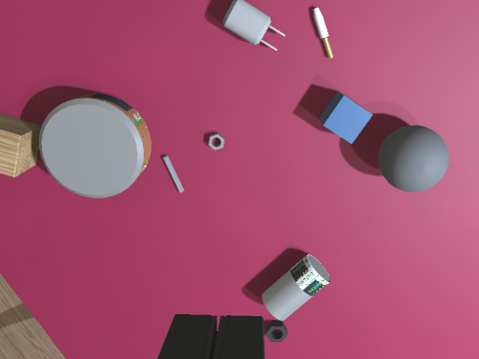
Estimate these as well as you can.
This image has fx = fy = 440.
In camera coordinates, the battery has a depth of 0.406 m.
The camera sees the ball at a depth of 0.344 m.
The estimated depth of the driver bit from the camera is 0.395 m.
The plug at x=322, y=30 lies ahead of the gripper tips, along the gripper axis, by 0.296 m.
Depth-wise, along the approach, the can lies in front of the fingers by 0.261 m.
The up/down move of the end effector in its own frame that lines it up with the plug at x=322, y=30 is 0.065 m up.
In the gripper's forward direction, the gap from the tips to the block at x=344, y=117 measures 0.273 m.
